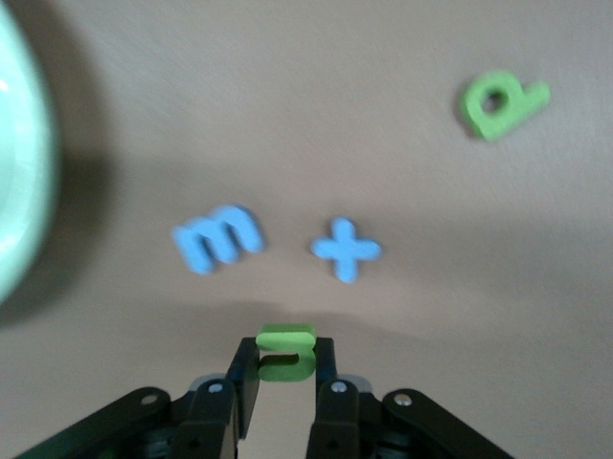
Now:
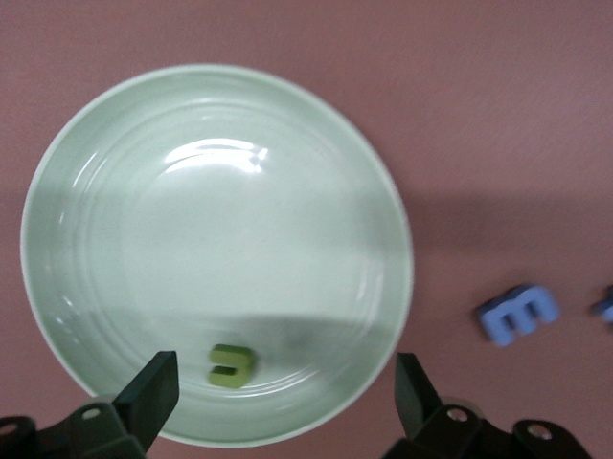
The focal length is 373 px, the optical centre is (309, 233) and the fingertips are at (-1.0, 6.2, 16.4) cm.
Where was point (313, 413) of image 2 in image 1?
out of view
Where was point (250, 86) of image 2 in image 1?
out of view
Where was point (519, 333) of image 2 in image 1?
[216, 259]
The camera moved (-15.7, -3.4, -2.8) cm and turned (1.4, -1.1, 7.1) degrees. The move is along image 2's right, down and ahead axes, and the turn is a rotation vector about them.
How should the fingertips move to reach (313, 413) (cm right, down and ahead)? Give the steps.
Match in image 1: out of view, so can't triangulate
Depth by eye ≈ 20.1 cm
Right of the camera = (x − centre x) × depth / focal length = (313 − 309) × 20.1 / 373 = 0.2 cm
Down from the camera = (y − centre y) × depth / focal length = (413 − 233) × 20.1 / 373 = 9.7 cm
From the fingertips = (right, down, depth) − fingertips = (0.2, 9.7, 20.1) − (-1.0, 6.2, 16.4) = (1.2, 3.5, 3.7) cm
If I closed now, would that point be between the fingertips? no
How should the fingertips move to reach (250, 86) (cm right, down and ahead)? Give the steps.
Match in image 1: out of view, so can't triangulate
Depth by eye ≈ 17.4 cm
Right of the camera = (x − centre x) × depth / focal length = (250 − 309) × 17.4 / 373 = -2.8 cm
Down from the camera = (y − centre y) × depth / focal length = (86 − 233) × 17.4 / 373 = -6.9 cm
From the fingertips = (right, down, depth) − fingertips = (-2.8, -6.9, 17.4) − (-1.0, 6.2, 16.4) = (-1.8, -13.1, 1.0) cm
If I closed now, would that point be between the fingertips? no
